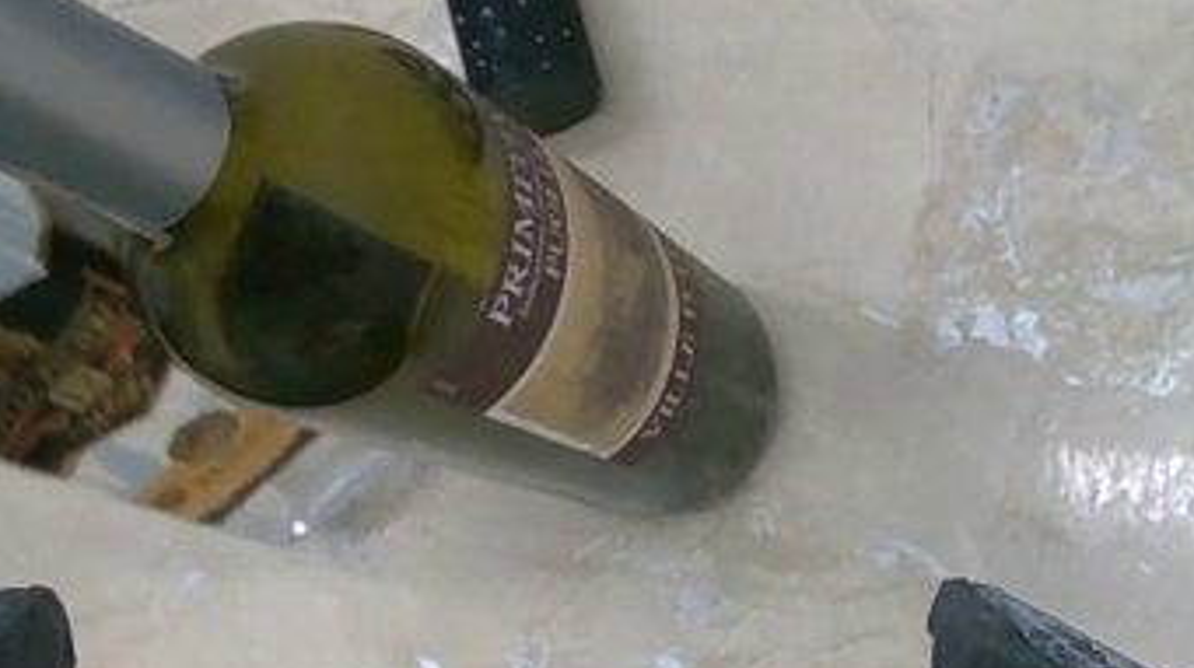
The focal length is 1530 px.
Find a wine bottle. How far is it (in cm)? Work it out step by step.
Pixel: (393, 278)
Endpoints: (195, 371), (311, 26)
Size in pixels = sqrt((311 - 195)^2 + (371 - 26)^2) = 364 px
Actual size ≈ 6.4 cm
Depth = focal length * actual size / size in pixels = 1530 * 6.4 / 364 = 26.9 cm
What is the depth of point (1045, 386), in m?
0.391
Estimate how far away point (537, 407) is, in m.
0.307
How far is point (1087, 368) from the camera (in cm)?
38.7
